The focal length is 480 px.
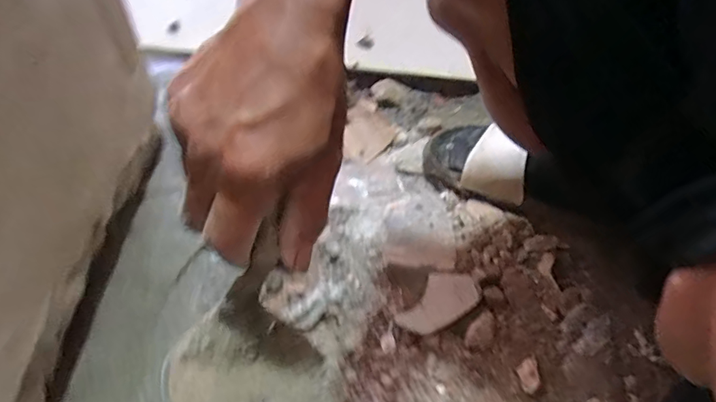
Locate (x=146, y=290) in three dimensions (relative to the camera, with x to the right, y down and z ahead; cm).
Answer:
(-21.8, 9.2, 49.6)

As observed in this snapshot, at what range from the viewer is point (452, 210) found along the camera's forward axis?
0.622m

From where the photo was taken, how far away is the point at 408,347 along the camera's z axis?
519 millimetres

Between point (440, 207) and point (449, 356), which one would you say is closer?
point (449, 356)

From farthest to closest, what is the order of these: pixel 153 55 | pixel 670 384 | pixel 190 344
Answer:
pixel 153 55 > pixel 670 384 > pixel 190 344

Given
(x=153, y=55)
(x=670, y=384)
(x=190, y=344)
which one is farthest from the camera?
(x=153, y=55)

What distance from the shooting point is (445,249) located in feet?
1.882

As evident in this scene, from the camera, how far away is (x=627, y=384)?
48.8 centimetres

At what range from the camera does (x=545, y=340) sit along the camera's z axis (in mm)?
514

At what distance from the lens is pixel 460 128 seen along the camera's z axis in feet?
2.157

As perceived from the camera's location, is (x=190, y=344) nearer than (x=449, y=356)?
Yes

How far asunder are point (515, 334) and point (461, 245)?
0.121 m

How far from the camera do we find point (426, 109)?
0.700m

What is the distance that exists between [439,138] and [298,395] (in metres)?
0.467

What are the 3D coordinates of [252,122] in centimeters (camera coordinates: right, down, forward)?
(-4.4, -3.3, 20.1)

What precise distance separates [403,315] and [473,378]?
0.095m

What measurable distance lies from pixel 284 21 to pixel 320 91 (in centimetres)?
3.4

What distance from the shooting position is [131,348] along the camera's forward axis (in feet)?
1.525

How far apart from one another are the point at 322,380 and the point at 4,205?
0.271m

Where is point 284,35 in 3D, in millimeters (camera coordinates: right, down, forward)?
(-32, -72, 208)

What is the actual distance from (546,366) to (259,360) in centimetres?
36.4

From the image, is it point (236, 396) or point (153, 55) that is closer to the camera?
point (236, 396)

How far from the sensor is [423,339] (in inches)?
20.56
